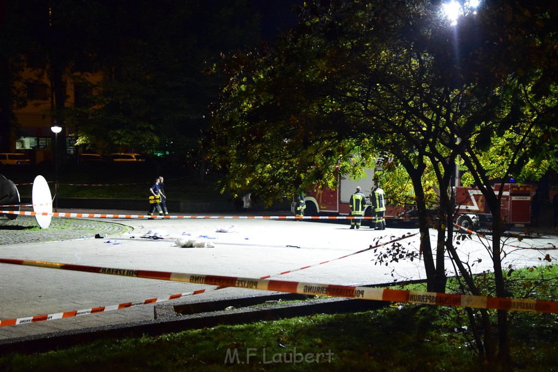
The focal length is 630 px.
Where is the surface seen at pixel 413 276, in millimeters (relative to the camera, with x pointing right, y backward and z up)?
(2318, -10820, -1570)

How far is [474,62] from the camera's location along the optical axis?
5.39m

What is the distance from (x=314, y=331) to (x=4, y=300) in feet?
14.6

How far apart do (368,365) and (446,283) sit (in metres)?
4.40

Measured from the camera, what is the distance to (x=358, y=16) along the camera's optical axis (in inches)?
251

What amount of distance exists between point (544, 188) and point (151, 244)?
21.2m

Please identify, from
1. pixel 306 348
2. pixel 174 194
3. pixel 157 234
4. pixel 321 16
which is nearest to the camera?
pixel 306 348

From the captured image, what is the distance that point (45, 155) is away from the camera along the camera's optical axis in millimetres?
59375

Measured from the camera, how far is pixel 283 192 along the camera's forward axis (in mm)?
7355

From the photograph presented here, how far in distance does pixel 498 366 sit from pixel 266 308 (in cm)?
282

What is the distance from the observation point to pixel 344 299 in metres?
7.55

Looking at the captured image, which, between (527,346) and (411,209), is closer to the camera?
(527,346)

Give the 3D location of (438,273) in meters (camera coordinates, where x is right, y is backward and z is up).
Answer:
(1.95, -7.69, -1.07)

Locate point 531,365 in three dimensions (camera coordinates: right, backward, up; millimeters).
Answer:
(2118, -5258, -1508)

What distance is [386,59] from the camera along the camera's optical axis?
253 inches

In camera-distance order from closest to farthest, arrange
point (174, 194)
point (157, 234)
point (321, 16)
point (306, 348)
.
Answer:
1. point (306, 348)
2. point (321, 16)
3. point (157, 234)
4. point (174, 194)

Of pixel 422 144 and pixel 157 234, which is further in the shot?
pixel 157 234

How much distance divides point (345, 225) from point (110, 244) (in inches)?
434

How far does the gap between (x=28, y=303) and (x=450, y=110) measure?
5.78 meters

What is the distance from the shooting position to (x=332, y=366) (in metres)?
5.14

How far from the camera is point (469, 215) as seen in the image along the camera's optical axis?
73.7 ft

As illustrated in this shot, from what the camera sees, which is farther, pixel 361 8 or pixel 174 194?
pixel 174 194

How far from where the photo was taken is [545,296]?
794 cm
